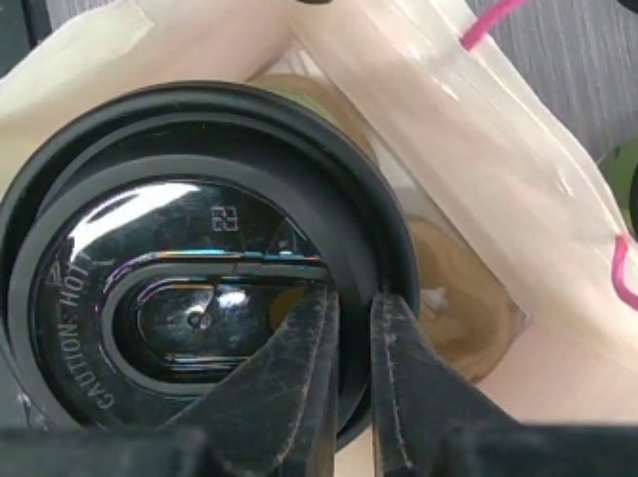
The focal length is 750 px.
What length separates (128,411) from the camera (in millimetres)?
159

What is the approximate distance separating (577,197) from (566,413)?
11.4cm

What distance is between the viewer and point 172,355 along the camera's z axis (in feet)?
0.51

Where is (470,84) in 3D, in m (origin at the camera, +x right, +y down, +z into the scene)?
(0.045, -0.046, 0.219)

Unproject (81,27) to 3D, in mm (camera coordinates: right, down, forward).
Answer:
(-64, -57, 204)

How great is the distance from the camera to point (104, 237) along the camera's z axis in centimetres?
14.7

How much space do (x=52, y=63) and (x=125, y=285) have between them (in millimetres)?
88

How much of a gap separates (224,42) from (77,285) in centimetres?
18.7

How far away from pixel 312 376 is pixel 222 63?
0.26 m

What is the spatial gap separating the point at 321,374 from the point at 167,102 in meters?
0.07

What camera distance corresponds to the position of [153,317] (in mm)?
153

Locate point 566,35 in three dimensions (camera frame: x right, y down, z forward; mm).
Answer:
(156, -129, 458)

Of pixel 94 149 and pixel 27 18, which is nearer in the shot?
pixel 94 149

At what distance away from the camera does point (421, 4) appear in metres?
0.21

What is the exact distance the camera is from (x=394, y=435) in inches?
3.00

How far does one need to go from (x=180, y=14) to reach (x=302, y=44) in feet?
0.66

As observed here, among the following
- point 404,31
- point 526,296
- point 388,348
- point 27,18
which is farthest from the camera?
point 27,18

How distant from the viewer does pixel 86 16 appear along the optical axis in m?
0.20

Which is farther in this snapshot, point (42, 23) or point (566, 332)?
point (42, 23)

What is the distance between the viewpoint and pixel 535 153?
0.729ft

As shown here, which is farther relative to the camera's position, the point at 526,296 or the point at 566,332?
the point at 526,296

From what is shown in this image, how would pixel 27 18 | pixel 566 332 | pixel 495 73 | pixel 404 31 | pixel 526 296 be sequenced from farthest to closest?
pixel 27 18 → pixel 526 296 → pixel 566 332 → pixel 404 31 → pixel 495 73

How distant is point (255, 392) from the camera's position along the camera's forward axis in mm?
89
